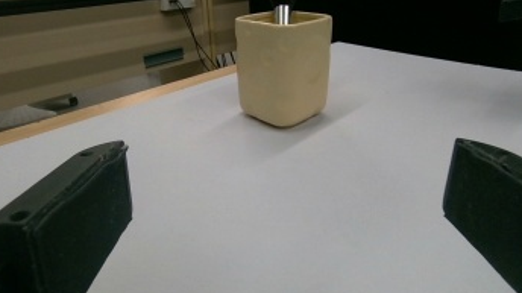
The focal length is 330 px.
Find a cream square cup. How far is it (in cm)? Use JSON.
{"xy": [283, 66], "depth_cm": 31.8}
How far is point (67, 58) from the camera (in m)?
1.305
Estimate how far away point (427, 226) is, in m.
0.221
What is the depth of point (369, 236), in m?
0.216
